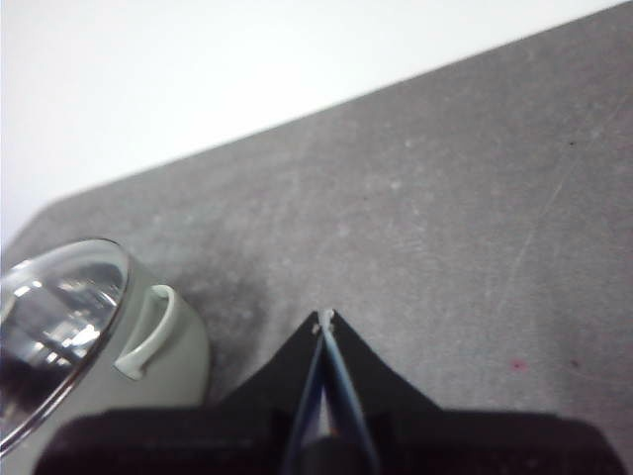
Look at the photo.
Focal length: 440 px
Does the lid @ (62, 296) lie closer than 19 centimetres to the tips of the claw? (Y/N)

N

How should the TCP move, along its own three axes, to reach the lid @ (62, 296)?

26.4 centimetres to the left, 14.9 centimetres down, 28.7 centimetres forward

